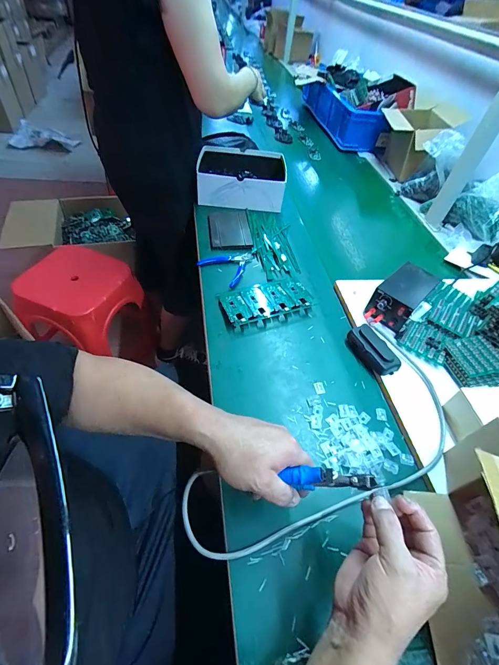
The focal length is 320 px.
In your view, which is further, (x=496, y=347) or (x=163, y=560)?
(x=496, y=347)

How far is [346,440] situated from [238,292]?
36.6 cm

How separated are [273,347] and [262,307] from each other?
95 millimetres

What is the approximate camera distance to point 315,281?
76.1 cm

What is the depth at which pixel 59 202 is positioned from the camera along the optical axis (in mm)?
1443

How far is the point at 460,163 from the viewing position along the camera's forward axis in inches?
34.89

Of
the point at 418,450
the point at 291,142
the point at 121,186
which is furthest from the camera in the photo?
the point at 291,142

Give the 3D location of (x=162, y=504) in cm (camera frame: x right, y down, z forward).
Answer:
(-14.7, 29.2, 54.8)

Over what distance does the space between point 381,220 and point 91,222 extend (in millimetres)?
1187

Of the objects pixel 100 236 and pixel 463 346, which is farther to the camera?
pixel 100 236

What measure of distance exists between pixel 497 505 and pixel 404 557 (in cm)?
11.1

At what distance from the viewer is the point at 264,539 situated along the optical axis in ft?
1.34

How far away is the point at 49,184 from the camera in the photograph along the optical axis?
2.28 m

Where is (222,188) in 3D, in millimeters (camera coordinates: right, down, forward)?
(-74, -394, 882)

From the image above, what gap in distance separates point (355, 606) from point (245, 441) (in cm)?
17.4

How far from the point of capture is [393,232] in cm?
117.7

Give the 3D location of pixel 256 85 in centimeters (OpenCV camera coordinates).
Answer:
(1.8, -69.3, 90.7)

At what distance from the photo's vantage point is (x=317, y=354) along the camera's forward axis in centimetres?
61.7

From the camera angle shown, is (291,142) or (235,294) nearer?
(235,294)

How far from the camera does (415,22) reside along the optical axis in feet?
5.09

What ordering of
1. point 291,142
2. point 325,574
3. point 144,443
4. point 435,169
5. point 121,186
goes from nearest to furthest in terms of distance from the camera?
point 325,574 → point 144,443 → point 435,169 → point 121,186 → point 291,142

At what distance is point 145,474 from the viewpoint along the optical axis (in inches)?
21.94

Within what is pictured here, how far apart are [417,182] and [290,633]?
3.952 feet
